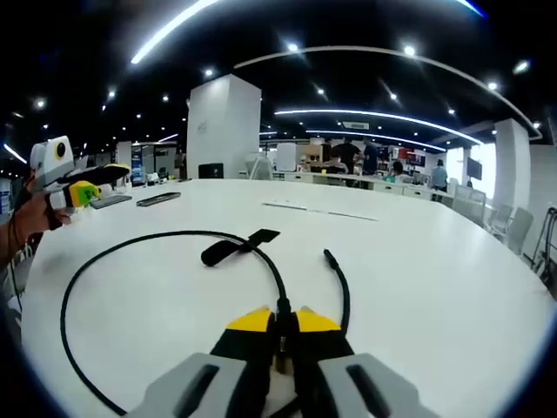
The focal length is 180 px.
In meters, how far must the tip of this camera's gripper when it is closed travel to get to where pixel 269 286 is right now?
0.040

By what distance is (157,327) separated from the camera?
3.78 inches

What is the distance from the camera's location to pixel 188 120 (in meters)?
2.813

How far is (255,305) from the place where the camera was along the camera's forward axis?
0.136m

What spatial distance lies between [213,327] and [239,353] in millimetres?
57

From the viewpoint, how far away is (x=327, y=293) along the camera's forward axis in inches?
5.91

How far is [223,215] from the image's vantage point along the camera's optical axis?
0.376 m

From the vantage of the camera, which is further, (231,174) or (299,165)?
(231,174)

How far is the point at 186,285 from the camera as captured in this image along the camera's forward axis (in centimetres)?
15.2

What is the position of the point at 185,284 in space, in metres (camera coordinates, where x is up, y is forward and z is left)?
(-0.059, 0.152, 0.091)

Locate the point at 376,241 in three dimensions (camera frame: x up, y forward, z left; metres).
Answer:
(-0.030, 0.258, -0.150)

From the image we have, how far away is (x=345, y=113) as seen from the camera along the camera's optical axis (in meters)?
4.631

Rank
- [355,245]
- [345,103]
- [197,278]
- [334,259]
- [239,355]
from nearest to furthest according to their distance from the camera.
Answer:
1. [239,355]
2. [197,278]
3. [334,259]
4. [355,245]
5. [345,103]

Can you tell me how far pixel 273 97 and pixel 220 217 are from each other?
15.893 feet

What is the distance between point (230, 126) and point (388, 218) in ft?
9.655

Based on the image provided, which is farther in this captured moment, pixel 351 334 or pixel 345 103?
pixel 345 103

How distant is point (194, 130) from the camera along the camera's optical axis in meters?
2.811

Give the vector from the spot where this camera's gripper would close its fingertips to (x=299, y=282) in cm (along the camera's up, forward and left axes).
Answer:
(-0.2, 4.0, -0.7)

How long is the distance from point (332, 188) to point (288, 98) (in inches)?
176.35

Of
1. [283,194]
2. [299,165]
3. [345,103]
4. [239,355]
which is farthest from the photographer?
[345,103]

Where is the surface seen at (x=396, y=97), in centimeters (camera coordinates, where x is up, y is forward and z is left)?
(295.8, 293.5, -275.1)

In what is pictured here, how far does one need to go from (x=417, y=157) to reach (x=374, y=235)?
523.6cm

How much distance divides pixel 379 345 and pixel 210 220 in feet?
1.095

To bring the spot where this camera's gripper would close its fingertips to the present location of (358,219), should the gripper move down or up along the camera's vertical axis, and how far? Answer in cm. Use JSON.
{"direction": "up", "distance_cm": 6.1}

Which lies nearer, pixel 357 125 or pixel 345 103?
pixel 345 103

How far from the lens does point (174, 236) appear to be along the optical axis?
25.9 centimetres

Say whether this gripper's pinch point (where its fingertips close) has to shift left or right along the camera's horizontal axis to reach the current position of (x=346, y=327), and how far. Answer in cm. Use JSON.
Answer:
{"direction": "right", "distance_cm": 3.5}
